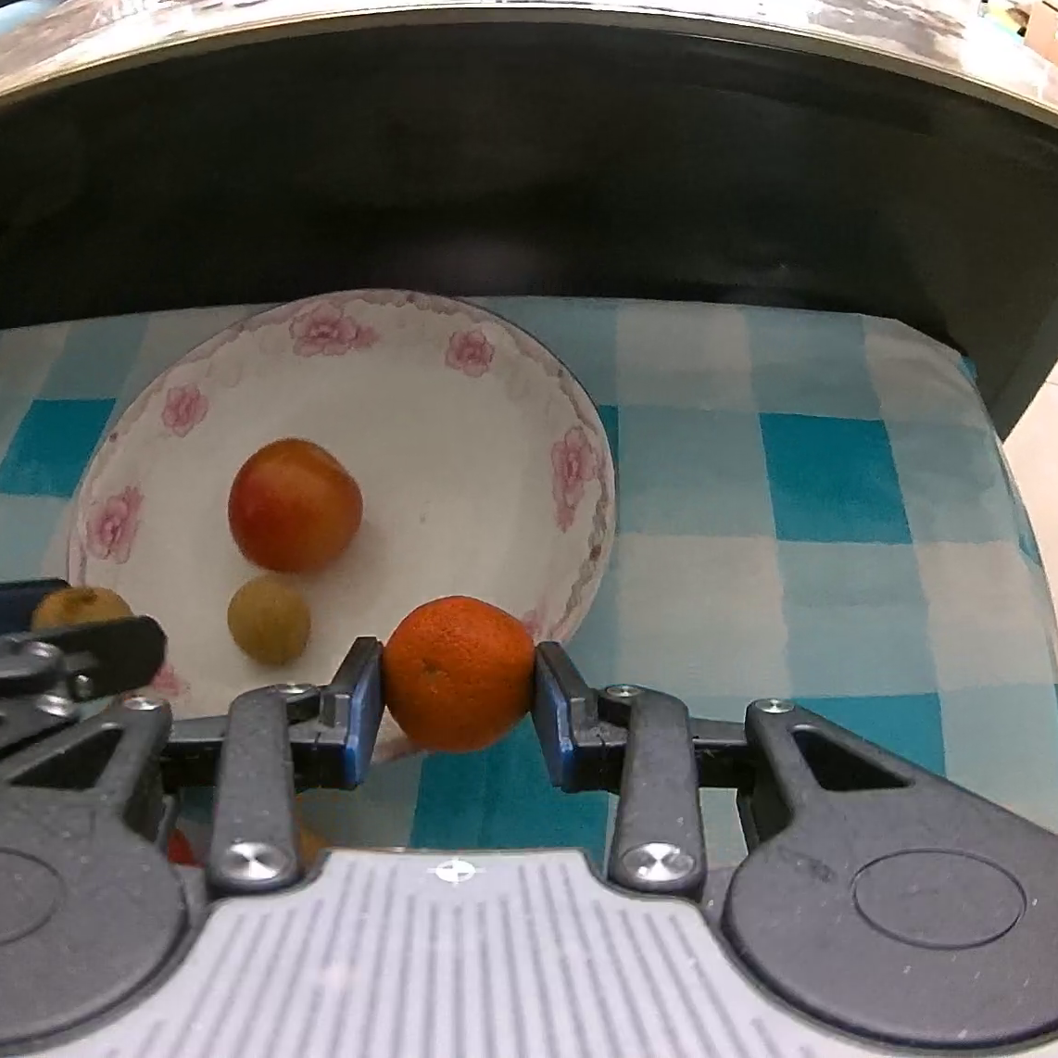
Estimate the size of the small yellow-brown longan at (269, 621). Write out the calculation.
Physical span ≈ 2.8 cm
Edges: (269, 574), (269, 666)
Span in the image = 666 - 574 = 92 px
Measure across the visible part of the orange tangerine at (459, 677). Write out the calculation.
Physical span ≈ 3.2 cm
Edges: (459, 596), (459, 753)
Span in the image = 753 - 596 = 157 px
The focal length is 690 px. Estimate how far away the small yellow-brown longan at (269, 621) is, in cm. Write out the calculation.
Distance = focal length × physical span / span in the image = 690 × 2.8 / 92 = 21.0 cm
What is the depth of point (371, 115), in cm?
21.3
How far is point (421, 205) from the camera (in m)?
0.25
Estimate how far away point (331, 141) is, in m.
0.22
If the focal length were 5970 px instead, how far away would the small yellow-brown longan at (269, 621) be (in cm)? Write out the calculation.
Distance = focal length × physical span / span in the image = 5970 × 2.8 / 92 = 181.7 cm
